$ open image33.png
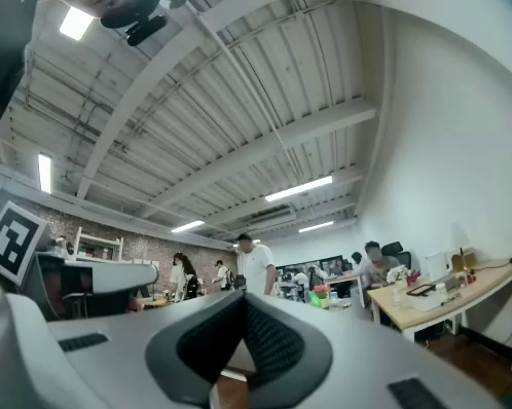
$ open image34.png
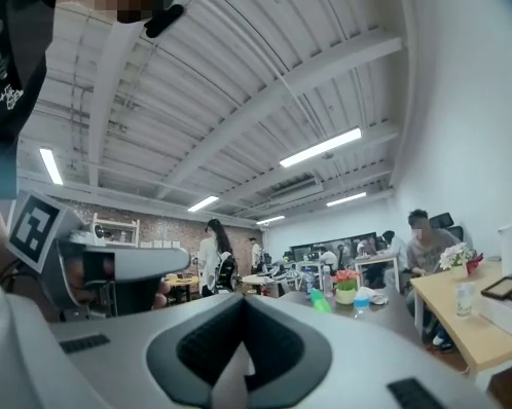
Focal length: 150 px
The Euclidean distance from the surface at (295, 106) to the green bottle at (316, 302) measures 8.1 feet.
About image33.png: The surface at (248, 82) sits 4.0 feet from the camera.
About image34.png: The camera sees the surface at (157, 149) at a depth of 8.4 feet.
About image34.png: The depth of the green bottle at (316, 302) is 1.1 feet.
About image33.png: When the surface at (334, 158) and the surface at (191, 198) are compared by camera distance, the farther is the surface at (191, 198).
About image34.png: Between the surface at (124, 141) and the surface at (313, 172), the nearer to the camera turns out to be the surface at (124, 141).
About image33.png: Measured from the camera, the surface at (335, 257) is 16.5 feet away.
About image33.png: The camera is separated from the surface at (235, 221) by 17.3 feet.
